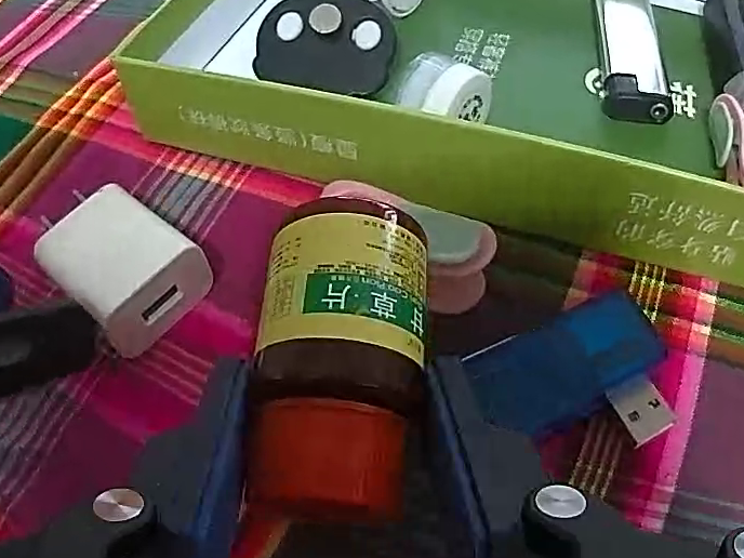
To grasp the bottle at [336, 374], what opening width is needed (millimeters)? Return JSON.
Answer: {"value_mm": 29}
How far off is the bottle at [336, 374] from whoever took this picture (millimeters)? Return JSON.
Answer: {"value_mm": 103}
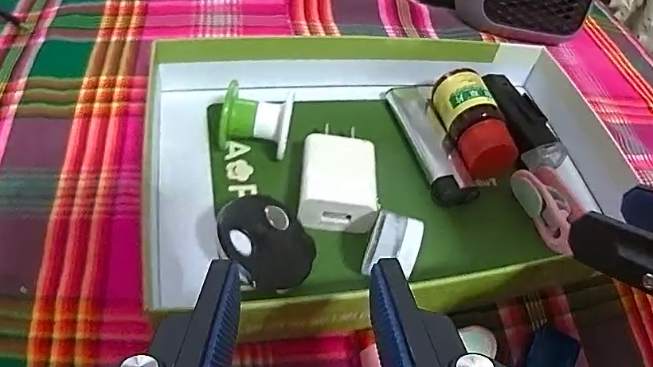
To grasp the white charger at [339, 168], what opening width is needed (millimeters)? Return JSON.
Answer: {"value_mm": 31}
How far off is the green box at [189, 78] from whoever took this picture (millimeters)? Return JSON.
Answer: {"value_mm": 254}
